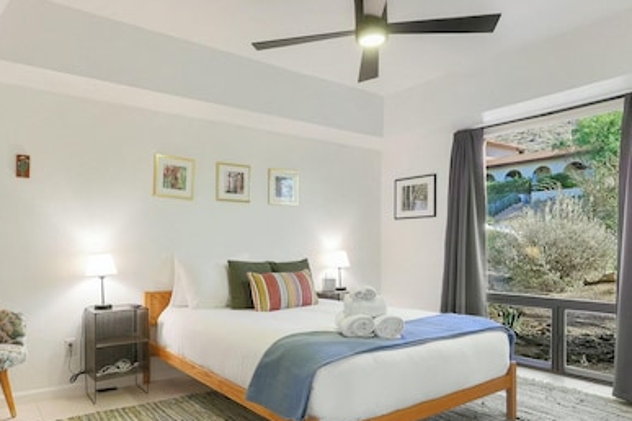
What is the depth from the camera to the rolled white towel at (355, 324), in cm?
252.3
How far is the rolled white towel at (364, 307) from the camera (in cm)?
272.5
